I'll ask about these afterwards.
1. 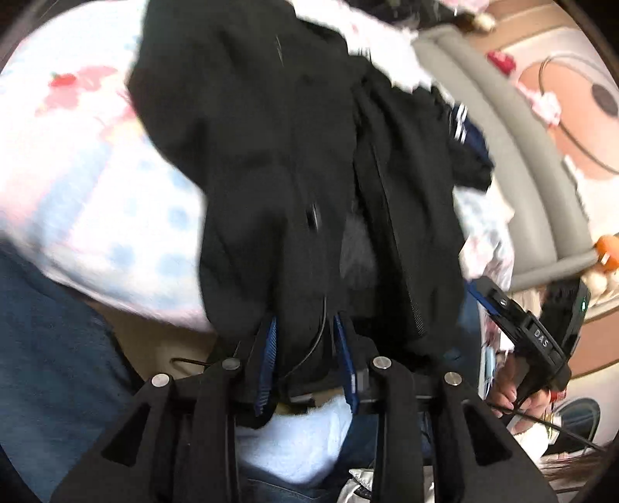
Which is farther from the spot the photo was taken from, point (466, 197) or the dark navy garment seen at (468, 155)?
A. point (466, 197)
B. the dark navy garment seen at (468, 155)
A
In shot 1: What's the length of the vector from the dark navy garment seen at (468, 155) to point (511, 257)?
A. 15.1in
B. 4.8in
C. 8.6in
A
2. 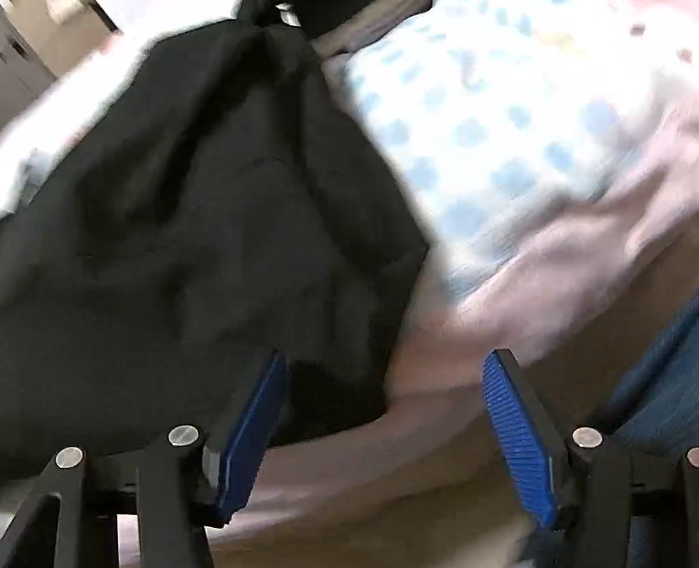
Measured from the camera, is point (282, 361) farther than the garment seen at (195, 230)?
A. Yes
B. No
B
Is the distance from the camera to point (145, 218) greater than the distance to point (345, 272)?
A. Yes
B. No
A
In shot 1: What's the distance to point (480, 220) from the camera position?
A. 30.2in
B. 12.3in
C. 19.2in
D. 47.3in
C
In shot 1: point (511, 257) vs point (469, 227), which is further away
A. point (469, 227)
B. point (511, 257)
B
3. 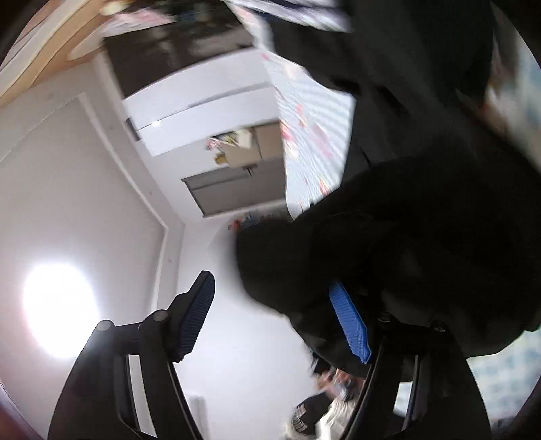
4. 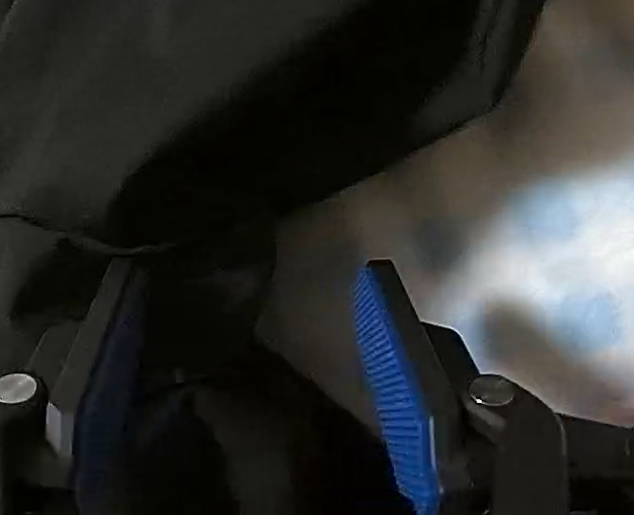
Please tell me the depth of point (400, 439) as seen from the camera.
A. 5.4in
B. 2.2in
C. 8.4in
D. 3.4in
D
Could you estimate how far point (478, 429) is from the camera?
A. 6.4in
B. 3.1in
B
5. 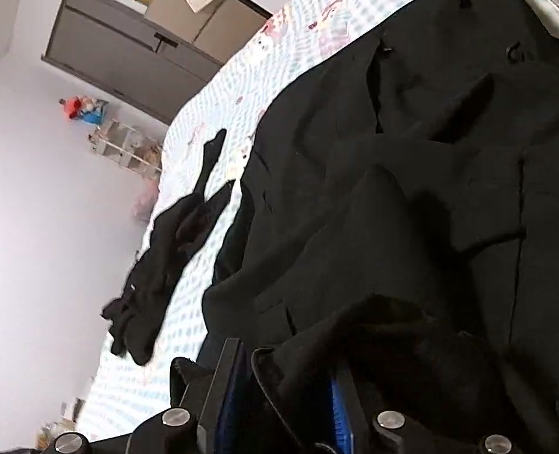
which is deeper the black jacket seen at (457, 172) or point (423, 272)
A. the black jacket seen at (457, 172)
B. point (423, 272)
A
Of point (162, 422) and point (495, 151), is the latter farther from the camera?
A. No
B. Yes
B
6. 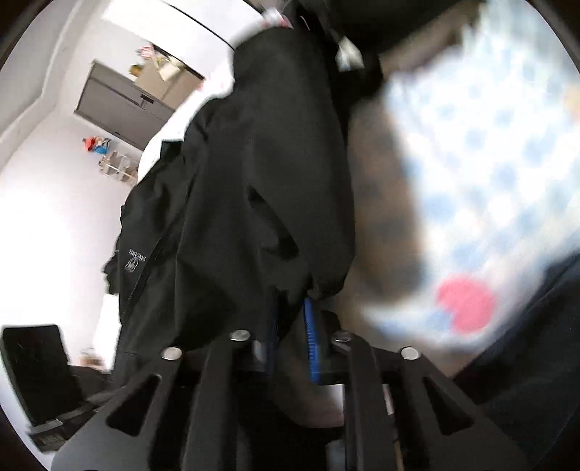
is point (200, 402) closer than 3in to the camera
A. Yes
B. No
A
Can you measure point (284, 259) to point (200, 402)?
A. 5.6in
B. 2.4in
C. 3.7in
C
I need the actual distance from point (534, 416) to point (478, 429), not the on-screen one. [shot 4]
0.3in
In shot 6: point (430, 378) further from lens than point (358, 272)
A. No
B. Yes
A
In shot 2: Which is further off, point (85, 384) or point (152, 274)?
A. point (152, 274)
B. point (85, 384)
A
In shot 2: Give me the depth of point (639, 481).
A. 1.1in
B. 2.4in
B
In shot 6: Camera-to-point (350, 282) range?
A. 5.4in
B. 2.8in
A
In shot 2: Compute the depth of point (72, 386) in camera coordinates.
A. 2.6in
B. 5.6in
B
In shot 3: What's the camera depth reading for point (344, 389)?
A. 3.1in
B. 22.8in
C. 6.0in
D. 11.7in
D
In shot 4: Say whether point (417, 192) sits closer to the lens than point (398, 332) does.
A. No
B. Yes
A
